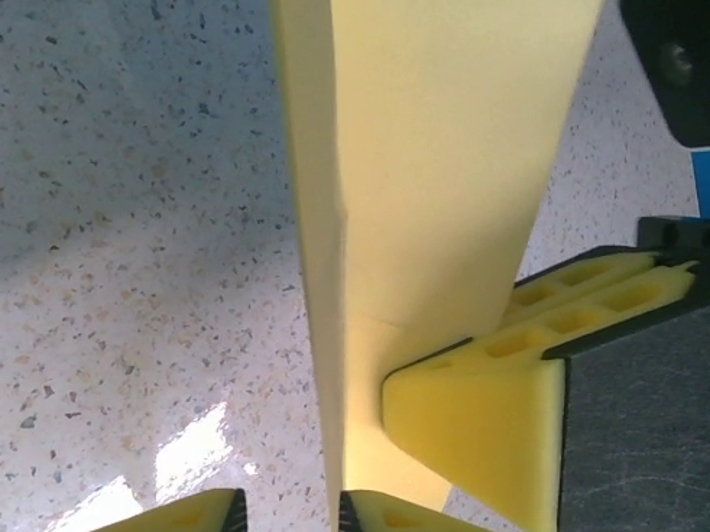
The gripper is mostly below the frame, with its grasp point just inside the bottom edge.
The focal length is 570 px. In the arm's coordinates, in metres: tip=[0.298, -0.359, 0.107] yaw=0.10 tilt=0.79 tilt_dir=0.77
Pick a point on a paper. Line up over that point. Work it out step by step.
Paper: at (430, 166)
Where the gripper would land: (99, 419)
Offset right in the picture ≈ 0.027 m
Offset up in the picture ≈ 0.061 m
Picture right, in the arm's axes = (cos(yaw), sin(yaw)) = (cos(0.10), sin(0.10)) = (0.995, 0.100)
Picture up, in the arm's axes = (-sin(yaw), cos(yaw)) = (-0.100, 0.995)
Move = offset right · picture right + offset up · picture up = 0.027 · (0.995, 0.100) + 0.061 · (-0.100, 0.995) = (0.021, 0.063) m
Goal = tip + move = (0.298, -0.359) + (0.021, 0.063) = (0.319, -0.296) m
Distance to move = √(0.021² + 0.063²) = 0.066 m
Lined up before moving (within 0.02 m)? 0.066 ≥ 0.02, so no
